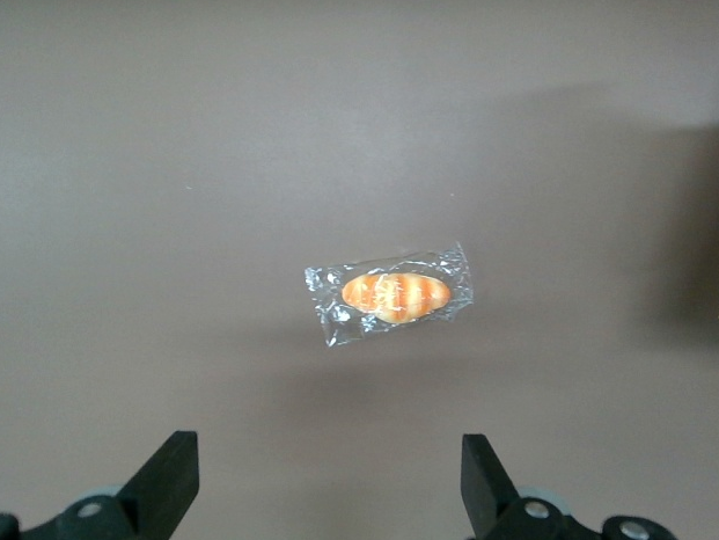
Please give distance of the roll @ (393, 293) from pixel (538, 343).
My estimate is 0.208 m.
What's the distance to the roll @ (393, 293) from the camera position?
Maybe 0.565 m.
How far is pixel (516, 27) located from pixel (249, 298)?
Approximately 0.477 m.
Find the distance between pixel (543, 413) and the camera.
About 0.600 m.
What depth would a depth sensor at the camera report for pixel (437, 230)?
Pixel (437, 230) sits about 0.576 m away.
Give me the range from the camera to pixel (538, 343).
Somewhere near 0.590 m.
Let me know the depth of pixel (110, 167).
Depth: 0.573 m.
